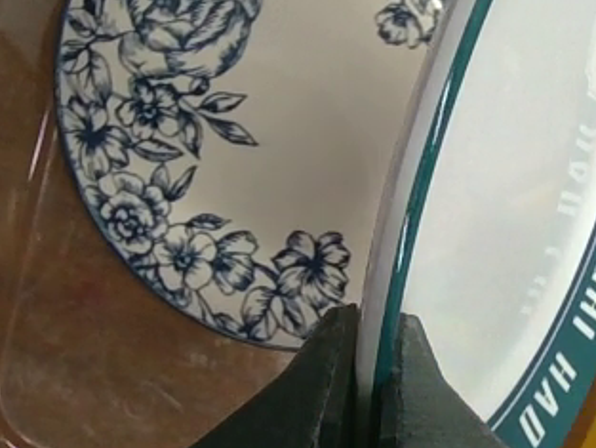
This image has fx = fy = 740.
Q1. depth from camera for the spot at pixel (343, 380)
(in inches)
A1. 4.2

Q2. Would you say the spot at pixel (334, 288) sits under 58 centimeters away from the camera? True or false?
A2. true

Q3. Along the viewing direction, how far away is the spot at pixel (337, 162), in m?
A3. 0.339

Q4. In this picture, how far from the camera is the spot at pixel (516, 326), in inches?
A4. 9.0

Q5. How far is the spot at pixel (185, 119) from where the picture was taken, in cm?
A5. 31.4

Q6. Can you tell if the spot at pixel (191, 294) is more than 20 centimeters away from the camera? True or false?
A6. true

